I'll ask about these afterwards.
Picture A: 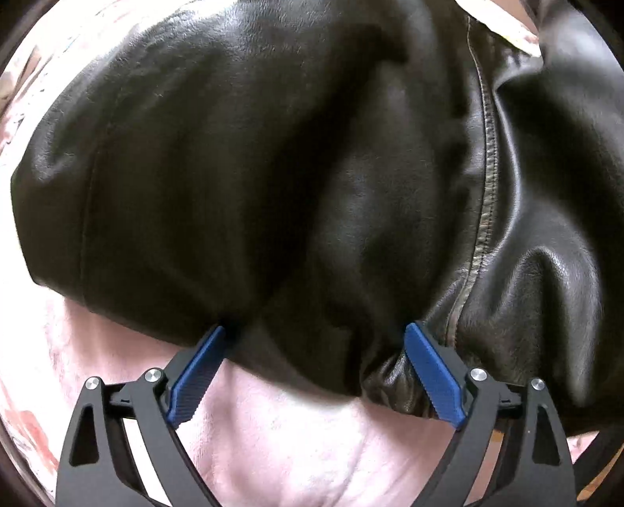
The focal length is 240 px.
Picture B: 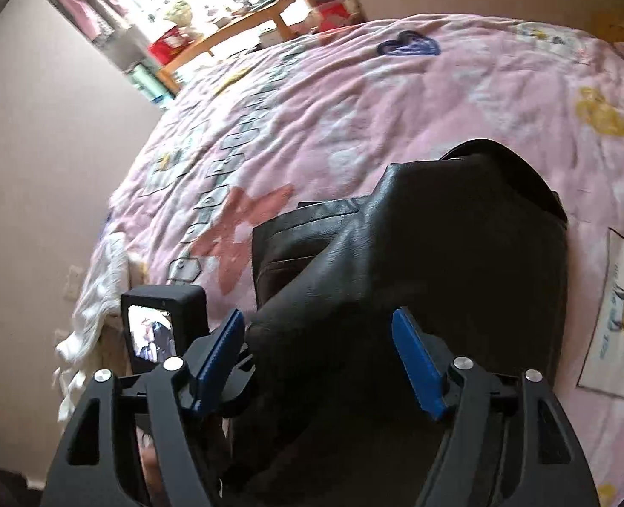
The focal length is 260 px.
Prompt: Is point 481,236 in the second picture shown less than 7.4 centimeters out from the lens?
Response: nope

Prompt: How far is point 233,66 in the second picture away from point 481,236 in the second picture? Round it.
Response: 83 centimeters

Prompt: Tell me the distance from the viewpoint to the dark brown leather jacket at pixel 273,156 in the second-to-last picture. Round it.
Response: 9 centimeters

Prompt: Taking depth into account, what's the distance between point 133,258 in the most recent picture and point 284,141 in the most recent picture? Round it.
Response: 30 centimeters

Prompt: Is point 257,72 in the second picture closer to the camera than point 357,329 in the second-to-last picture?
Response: nope

